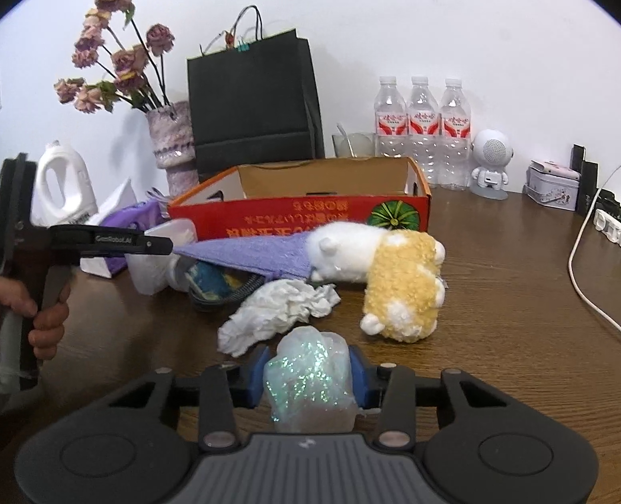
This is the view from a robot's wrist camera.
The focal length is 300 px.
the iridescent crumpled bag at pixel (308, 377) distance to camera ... 0.107 m.
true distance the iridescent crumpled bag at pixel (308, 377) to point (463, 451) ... 0.071 m.
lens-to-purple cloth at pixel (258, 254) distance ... 0.284 m.
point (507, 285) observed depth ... 0.257 m.
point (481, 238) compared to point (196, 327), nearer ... Point (196, 327).
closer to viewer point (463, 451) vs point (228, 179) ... Point (463, 451).
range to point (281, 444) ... 0.051 m.
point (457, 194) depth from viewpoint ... 0.518 m.
